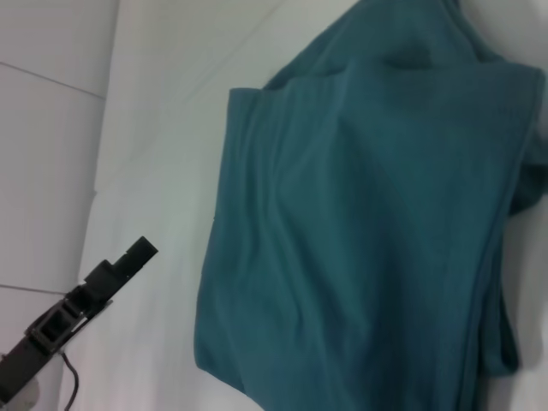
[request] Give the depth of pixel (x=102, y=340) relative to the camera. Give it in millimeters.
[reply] 704 millimetres.
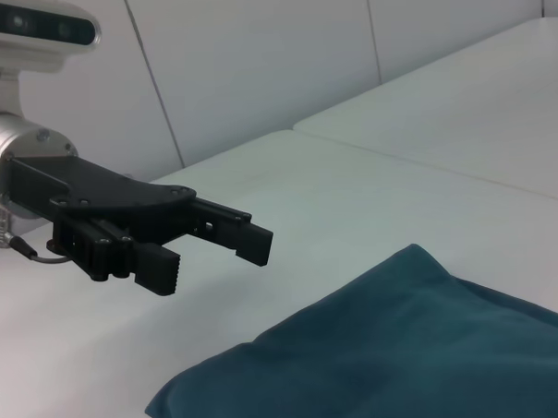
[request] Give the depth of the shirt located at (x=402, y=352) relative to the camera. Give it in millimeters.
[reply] 306 millimetres.
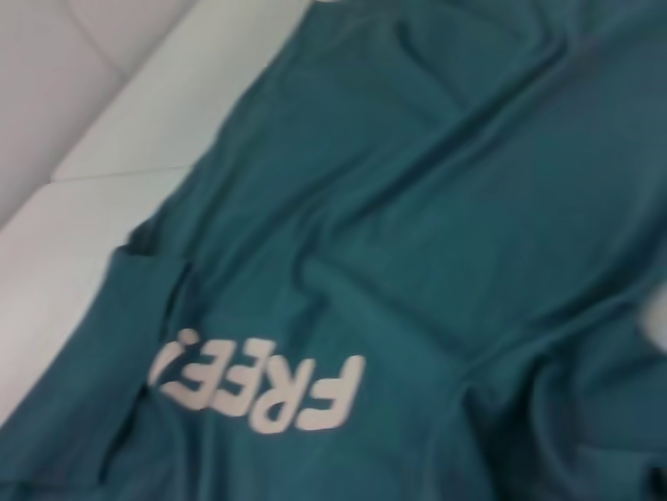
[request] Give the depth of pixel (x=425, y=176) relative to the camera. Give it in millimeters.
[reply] 449 millimetres.
